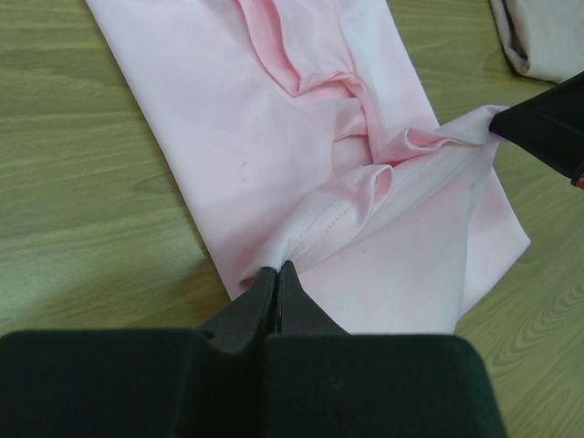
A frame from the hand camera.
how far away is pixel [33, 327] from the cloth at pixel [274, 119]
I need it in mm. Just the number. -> 170
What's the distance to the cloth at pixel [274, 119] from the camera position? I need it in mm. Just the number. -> 230
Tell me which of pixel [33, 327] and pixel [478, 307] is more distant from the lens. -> pixel [478, 307]
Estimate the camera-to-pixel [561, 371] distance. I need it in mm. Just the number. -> 357
